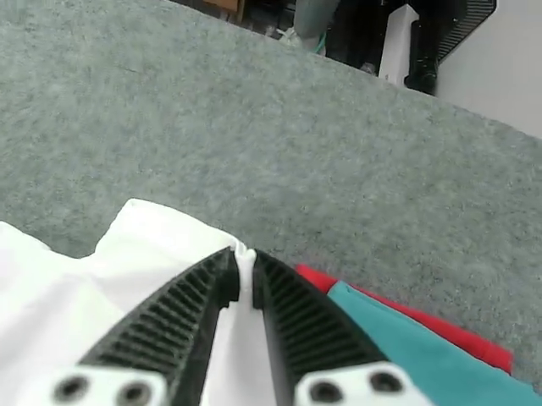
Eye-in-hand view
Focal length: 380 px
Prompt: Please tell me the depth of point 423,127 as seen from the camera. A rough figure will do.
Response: 347 millimeters

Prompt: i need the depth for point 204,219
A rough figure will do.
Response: 296 millimeters

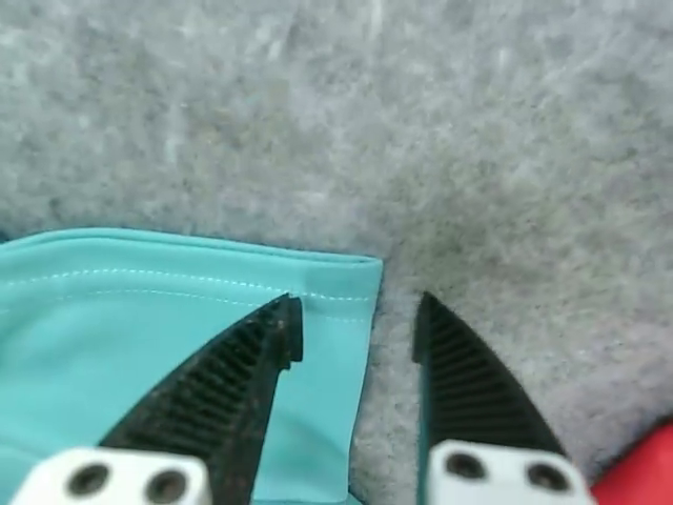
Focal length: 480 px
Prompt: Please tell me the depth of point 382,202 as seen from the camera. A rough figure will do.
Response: 119 millimeters

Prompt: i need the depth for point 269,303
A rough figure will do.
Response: 127 millimeters

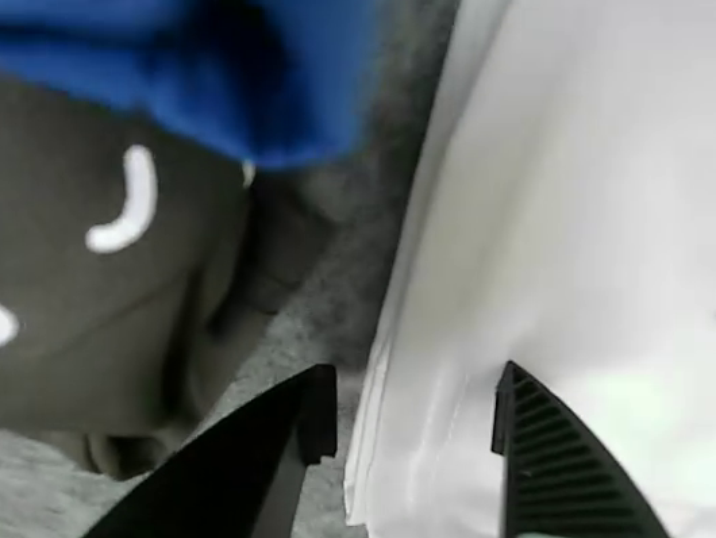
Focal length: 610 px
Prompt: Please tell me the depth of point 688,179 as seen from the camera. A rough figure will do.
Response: 98 millimeters

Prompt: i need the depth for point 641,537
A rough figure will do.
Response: 79 millimeters

